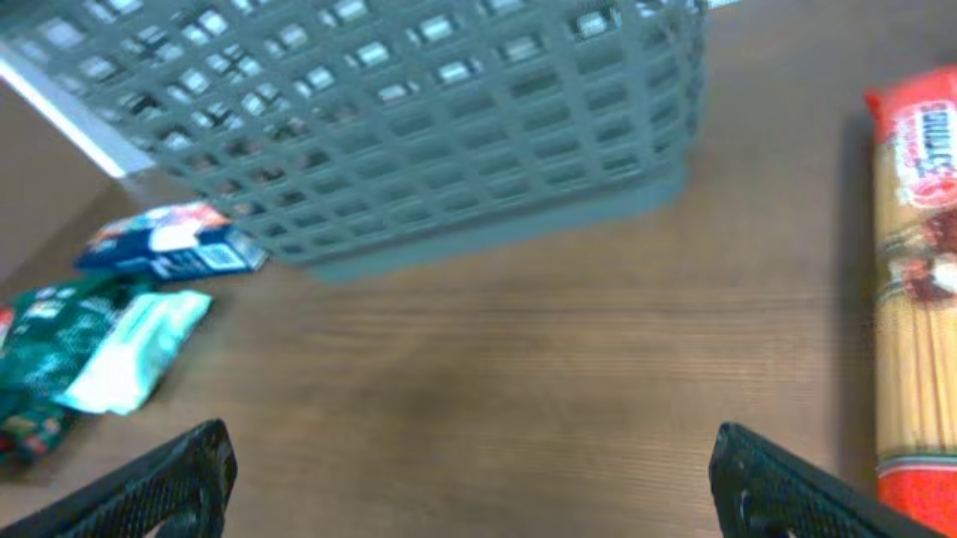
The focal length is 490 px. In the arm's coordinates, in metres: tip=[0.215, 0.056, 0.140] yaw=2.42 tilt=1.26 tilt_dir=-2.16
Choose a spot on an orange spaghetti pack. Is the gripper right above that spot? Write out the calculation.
Orange spaghetti pack: at (915, 106)
Going straight down, the gripper lands: below the picture
Error right in the picture ≈ 0.209 m
Error up in the picture ≈ 0.206 m
Picture right, in the arm's axes = (cos(yaw), sin(yaw)) = (cos(2.42), sin(2.42)) = (-0.751, 0.661)
Picture up, in the arm's axes = (-sin(yaw), cos(yaw)) = (-0.661, -0.751)
Move = error right * picture right + error up * picture up = 0.209 * (-0.751, 0.661) + 0.206 * (-0.661, -0.751) = (-0.293, -0.017) m
New position = tip + move = (0.215, 0.056) + (-0.293, -0.017) = (-0.078, 0.039) m
Distance to move = sqrt((-0.293)^2 + (-0.017)^2) = 0.293 m
Lined up (within 0.02 m)? 0.293 >= 0.02, so no
